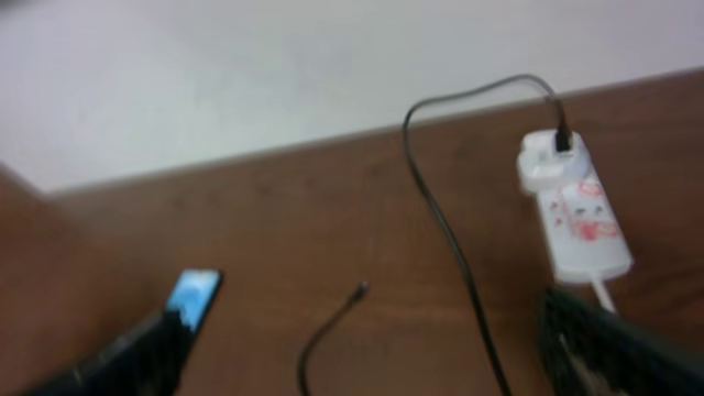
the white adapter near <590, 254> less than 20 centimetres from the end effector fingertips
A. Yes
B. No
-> B. No
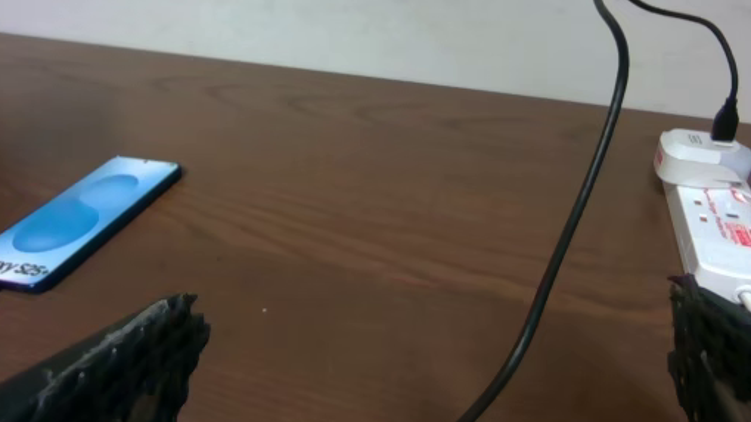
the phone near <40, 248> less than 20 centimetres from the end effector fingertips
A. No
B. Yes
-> A. No
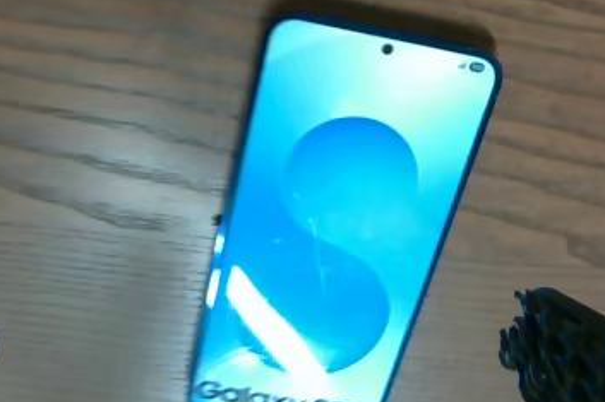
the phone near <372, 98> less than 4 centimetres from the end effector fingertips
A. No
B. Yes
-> A. No
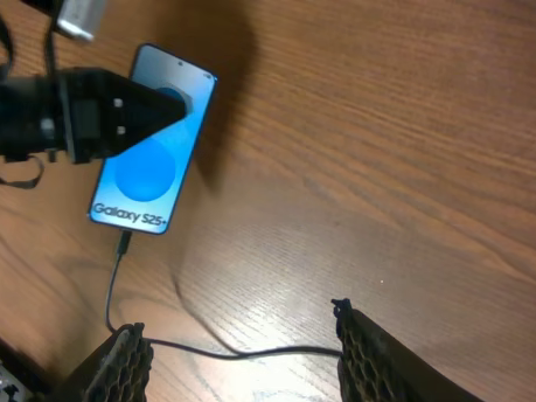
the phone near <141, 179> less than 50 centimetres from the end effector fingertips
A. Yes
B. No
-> A. Yes
